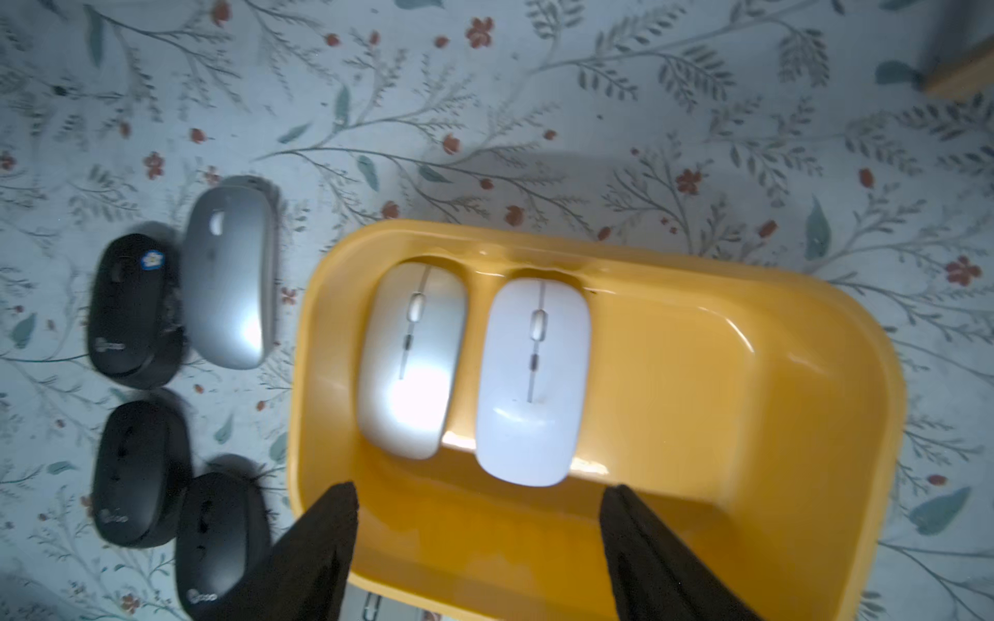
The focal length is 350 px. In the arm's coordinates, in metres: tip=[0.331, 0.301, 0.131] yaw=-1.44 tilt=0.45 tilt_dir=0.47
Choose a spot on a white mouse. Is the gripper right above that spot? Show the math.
White mouse: pixel (536, 348)
Spot straight below the gripper: (511, 397)
Offset right in the picture ~ 0.013 m
Offset up in the picture ~ 0.025 m
Picture right, in the arm's axes = (cos(yaw), sin(yaw)) = (cos(-1.44), sin(-1.44)) = (0.130, -0.991)
Picture up, in the arm's axes = (-sin(yaw), cos(yaw)) = (0.991, 0.130)
Move = offset right * picture right + offset up * picture up = 0.013 * (0.130, -0.991) + 0.025 * (0.991, 0.130) = (0.026, -0.010) m
Target = tip + move = (0.331, 0.301) + (0.026, -0.010) = (0.357, 0.291) m
Distance to move = sqrt(0.026**2 + (-0.010)**2) = 0.028 m
Lined up (within 0.02 m)? 0.028 >= 0.02, so no
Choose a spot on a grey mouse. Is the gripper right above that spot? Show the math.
Grey mouse: pixel (229, 244)
Spot straight below the gripper: (511, 397)
Offset right in the picture ~ -0.178 m
Offset up in the picture ~ 0.079 m
Picture right, in the arm's axes = (cos(yaw), sin(yaw)) = (cos(-1.44), sin(-1.44)) = (0.130, -0.991)
Picture up, in the arm's axes = (-sin(yaw), cos(yaw)) = (0.991, 0.130)
Move = offset right * picture right + offset up * picture up = -0.178 * (0.130, -0.991) + 0.079 * (0.991, 0.130) = (0.055, 0.187) m
Target = tip + move = (0.331, 0.301) + (0.055, 0.187) = (0.386, 0.488) m
Distance to move = sqrt(0.055**2 + 0.187**2) = 0.195 m
Lined up (within 0.02 m)? 0.195 >= 0.02, so no
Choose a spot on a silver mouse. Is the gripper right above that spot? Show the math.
Silver mouse: pixel (419, 302)
Spot straight below the gripper: (511, 397)
Offset right in the picture ~ -0.051 m
Offset up in the picture ~ 0.046 m
Picture right, in the arm's axes = (cos(yaw), sin(yaw)) = (cos(-1.44), sin(-1.44)) = (0.130, -0.991)
Picture up, in the arm's axes = (-sin(yaw), cos(yaw)) = (0.991, 0.130)
Move = offset right * picture right + offset up * picture up = -0.051 * (0.130, -0.991) + 0.046 * (0.991, 0.130) = (0.039, 0.057) m
Target = tip + move = (0.331, 0.301) + (0.039, 0.057) = (0.370, 0.358) m
Distance to move = sqrt(0.039**2 + 0.057**2) = 0.069 m
Lined up (within 0.02 m)? 0.069 >= 0.02, so no
